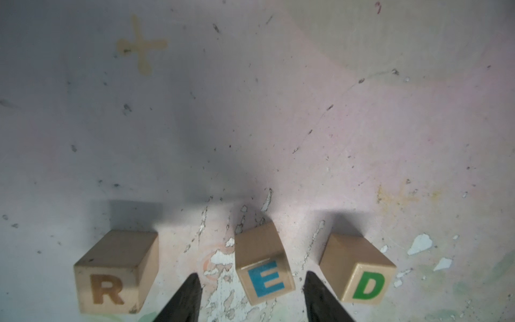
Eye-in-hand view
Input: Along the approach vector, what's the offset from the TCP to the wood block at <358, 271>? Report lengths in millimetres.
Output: 10
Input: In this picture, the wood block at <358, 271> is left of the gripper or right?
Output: right
